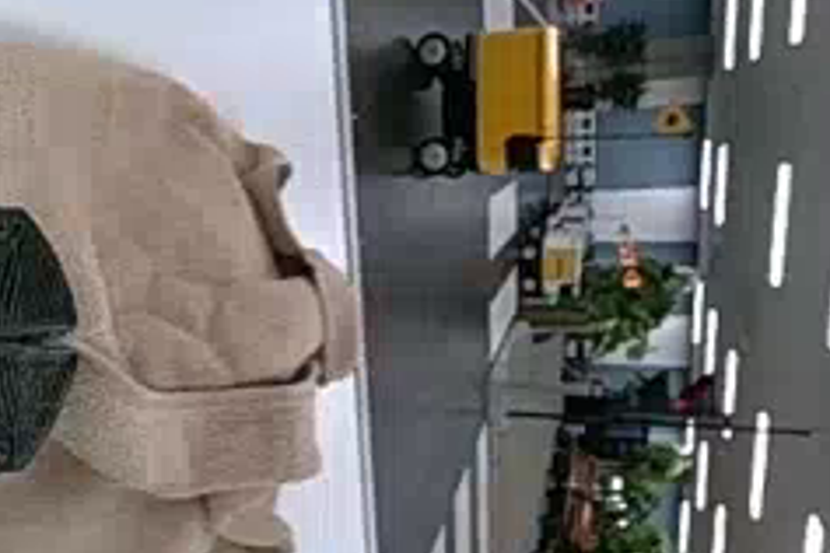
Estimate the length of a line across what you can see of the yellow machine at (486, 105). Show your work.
Actual span: about 69.1 cm
Opposite edges: (486, 36), (486, 173)
Apparent span = 173 - 36 = 137 px
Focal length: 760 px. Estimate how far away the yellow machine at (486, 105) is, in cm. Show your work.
Distance from the camera = focal length * actual span / apparent span = 760 * 69.1 / 137 = 383.3 cm
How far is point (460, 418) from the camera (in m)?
5.502
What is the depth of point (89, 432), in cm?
29.8
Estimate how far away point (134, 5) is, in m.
0.351
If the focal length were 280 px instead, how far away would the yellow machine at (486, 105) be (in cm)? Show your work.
Distance from the camera = focal length * actual span / apparent span = 280 * 69.1 / 137 = 141.2 cm
